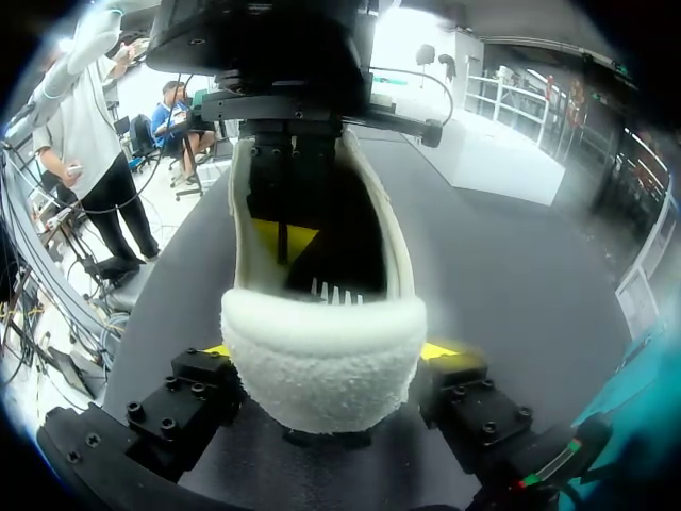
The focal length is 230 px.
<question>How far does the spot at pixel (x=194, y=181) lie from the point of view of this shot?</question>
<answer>The camera is 195.3 cm from the spot at pixel (x=194, y=181).</answer>
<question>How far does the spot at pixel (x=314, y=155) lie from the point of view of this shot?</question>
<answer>The camera is 10.6 cm from the spot at pixel (x=314, y=155).</answer>
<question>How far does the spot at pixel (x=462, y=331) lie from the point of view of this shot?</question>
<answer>The camera is 14.5 cm from the spot at pixel (x=462, y=331).</answer>
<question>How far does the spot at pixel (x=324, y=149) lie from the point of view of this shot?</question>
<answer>The camera is 10.4 cm from the spot at pixel (x=324, y=149).</answer>
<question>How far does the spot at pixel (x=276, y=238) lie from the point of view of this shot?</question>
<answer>The camera is 13.4 cm from the spot at pixel (x=276, y=238).</answer>
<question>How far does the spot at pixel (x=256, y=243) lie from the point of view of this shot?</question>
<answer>The camera is 13.0 cm from the spot at pixel (x=256, y=243).</answer>
